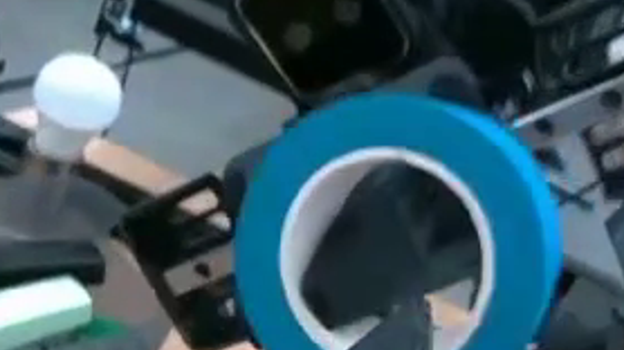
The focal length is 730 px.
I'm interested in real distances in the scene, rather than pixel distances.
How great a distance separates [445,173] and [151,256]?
0.482 feet

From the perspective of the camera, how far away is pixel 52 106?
1.802 ft

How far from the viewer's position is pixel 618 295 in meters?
0.889

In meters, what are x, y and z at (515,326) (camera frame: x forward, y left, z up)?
(0.122, -0.035, -0.026)

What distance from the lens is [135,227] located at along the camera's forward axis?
25.0 centimetres

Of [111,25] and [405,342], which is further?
[111,25]

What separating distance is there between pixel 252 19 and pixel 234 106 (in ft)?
12.272

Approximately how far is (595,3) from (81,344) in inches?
14.33

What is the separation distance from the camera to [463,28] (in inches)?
9.55

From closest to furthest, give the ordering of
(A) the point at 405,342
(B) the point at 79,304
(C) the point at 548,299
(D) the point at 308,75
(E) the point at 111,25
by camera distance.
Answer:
(A) the point at 405,342
(C) the point at 548,299
(D) the point at 308,75
(B) the point at 79,304
(E) the point at 111,25

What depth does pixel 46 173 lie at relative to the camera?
569 millimetres

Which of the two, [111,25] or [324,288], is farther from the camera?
[111,25]

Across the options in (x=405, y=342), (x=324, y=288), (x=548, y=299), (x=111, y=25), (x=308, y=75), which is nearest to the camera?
(x=405, y=342)

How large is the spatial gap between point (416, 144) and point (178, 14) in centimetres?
86.9

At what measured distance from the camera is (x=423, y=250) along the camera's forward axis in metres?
0.161

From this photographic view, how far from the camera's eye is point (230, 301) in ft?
0.843

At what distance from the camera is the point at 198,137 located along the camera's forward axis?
334.0cm

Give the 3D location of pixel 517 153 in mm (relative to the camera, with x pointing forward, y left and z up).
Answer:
(129, -37, 4)

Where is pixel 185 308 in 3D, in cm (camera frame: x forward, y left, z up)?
(25.2, 4.1, -4.5)

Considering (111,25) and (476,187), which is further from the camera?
(111,25)

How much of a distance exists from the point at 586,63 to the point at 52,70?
434 millimetres

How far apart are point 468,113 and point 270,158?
38 millimetres

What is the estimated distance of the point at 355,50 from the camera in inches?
9.31
